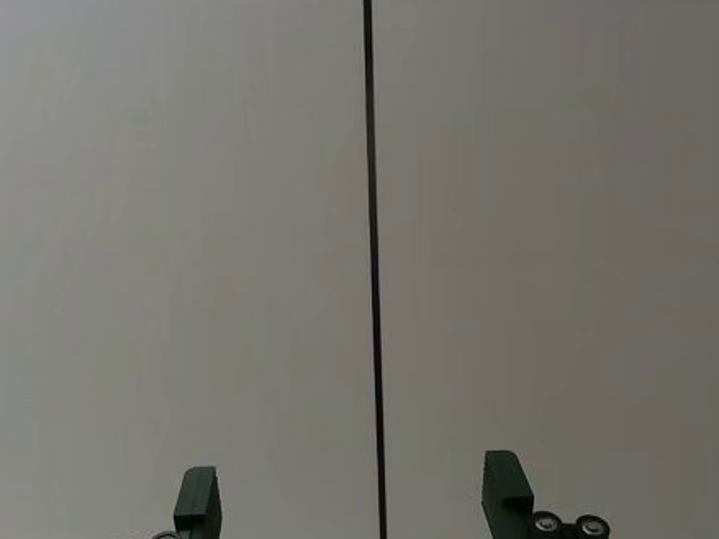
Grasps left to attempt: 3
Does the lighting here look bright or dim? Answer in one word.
Dim
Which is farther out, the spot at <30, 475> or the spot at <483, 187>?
The spot at <30, 475>.
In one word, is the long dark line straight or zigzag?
Straight
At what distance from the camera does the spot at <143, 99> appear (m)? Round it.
I'd say 0.34 m.
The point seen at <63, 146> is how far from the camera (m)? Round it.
0.36 m.
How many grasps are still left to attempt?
3 grasps
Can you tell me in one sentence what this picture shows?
Two dark green gripper fingers reach in from the bottom edge in front of a plain greyish surface with a thin dark line running from top to bottom.
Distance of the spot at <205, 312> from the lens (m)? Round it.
Somewhere near 0.36 m.
